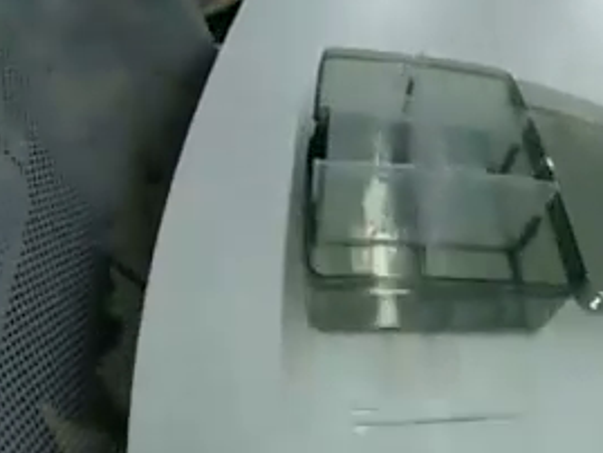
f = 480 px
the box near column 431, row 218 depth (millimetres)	221
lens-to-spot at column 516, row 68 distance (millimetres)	361
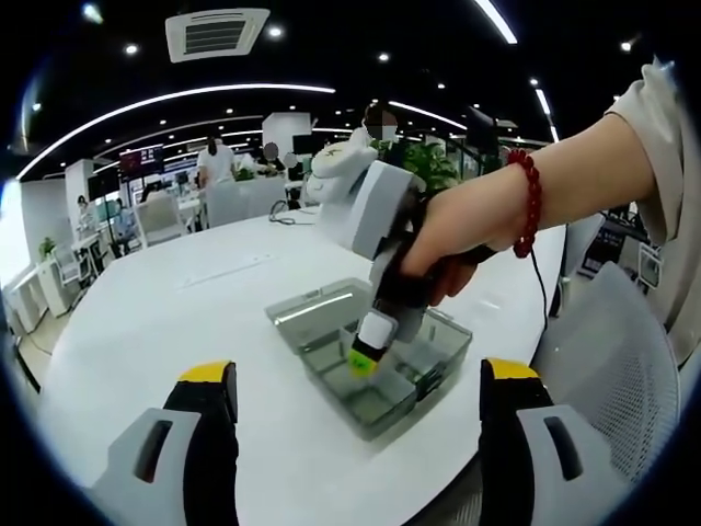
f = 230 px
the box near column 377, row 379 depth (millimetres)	235
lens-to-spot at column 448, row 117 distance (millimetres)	4597
